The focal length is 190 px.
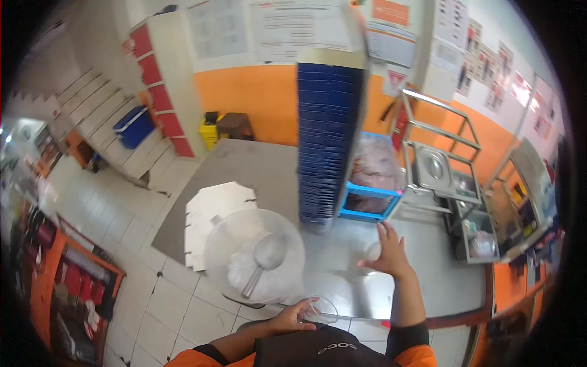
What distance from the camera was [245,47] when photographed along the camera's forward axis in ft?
4.20

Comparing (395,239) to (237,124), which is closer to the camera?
(395,239)

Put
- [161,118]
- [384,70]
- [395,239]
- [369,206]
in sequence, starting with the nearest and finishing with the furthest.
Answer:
1. [395,239]
2. [369,206]
3. [384,70]
4. [161,118]

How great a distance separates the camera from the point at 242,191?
75.0 cm

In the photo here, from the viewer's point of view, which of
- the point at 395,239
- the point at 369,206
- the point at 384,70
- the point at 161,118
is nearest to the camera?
the point at 395,239

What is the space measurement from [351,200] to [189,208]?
0.65 m

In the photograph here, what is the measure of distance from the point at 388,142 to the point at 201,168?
0.85 metres

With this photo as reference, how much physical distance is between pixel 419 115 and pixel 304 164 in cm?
130.1

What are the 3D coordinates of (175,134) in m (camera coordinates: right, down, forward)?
(-1.182, -0.538, 1.810)

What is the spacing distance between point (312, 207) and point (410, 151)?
37.5cm

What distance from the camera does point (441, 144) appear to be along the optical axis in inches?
48.27

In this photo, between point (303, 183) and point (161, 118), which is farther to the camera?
point (161, 118)

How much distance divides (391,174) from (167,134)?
7.121ft

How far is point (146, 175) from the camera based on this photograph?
73.99 inches

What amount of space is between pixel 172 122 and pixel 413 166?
205.0 centimetres

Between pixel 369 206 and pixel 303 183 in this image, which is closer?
pixel 303 183

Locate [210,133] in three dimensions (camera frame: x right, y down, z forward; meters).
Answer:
(-0.732, -0.505, 1.794)

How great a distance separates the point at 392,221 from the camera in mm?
636

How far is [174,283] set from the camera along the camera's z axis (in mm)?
1225

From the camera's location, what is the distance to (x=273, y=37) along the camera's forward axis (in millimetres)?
1245

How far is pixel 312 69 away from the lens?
0.873 feet

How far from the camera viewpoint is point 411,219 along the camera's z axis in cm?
60.5

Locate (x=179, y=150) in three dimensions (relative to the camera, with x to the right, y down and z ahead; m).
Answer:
(-1.192, -0.369, 1.942)
